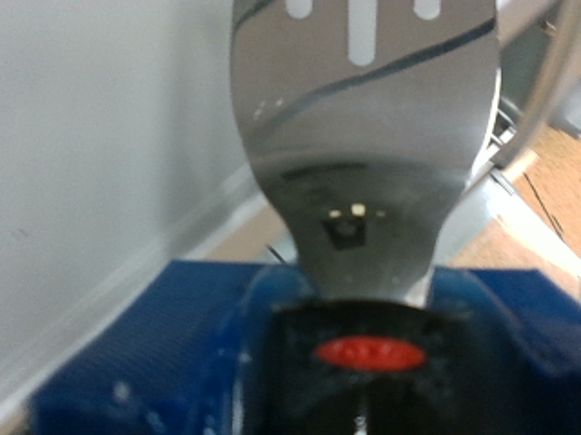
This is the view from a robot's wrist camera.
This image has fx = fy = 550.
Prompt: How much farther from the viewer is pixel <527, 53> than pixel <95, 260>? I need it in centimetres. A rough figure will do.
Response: 11

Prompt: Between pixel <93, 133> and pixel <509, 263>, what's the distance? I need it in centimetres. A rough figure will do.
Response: 32

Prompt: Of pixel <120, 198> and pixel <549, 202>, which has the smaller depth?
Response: pixel <120, 198>

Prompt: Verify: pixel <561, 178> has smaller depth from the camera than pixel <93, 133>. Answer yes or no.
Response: no

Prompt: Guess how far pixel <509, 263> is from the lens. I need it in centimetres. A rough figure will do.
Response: 40

